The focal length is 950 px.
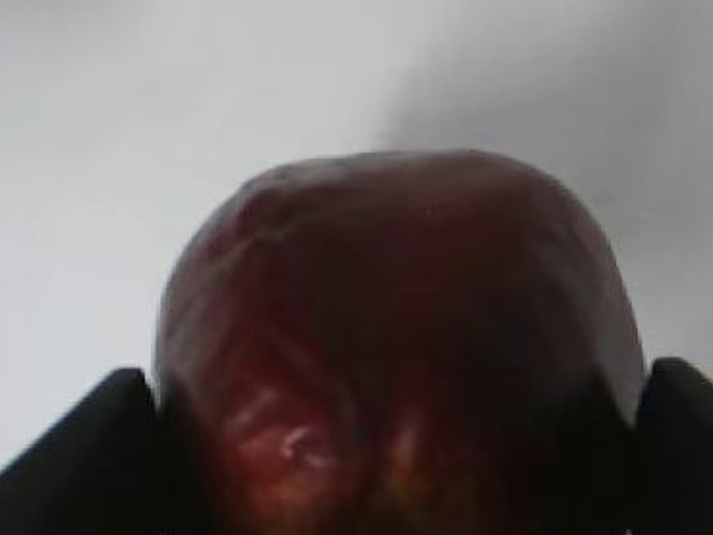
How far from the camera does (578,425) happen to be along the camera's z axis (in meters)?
0.103

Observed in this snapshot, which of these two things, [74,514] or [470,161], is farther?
[470,161]

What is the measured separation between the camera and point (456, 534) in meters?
0.094

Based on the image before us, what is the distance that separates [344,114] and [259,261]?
14.6 centimetres

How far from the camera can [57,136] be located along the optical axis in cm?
25.9

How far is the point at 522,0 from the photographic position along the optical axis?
0.749ft

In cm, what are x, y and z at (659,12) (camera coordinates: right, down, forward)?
(7.4, -6.2, 22.6)

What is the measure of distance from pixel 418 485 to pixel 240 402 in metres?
0.020

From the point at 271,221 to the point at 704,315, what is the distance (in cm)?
18.6

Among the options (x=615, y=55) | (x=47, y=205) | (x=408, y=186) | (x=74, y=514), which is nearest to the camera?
(x=74, y=514)

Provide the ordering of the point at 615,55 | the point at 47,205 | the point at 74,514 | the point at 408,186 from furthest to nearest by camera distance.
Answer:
1. the point at 47,205
2. the point at 615,55
3. the point at 408,186
4. the point at 74,514

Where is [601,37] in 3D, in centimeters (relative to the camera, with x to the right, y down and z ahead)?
(6.1, -5.7, 23.0)

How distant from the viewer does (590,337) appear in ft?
0.363

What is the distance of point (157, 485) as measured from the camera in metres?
0.109

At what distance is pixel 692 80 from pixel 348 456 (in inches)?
6.92

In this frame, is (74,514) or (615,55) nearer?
(74,514)

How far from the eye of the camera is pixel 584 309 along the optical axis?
11.1 cm

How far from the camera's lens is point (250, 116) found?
24.9 cm

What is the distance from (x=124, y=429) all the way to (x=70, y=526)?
17 millimetres

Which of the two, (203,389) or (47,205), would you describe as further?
(47,205)

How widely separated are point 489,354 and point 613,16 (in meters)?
0.155

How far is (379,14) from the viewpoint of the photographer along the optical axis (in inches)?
9.19

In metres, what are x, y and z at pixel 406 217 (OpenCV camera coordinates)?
(0.006, -0.006, 0.107)
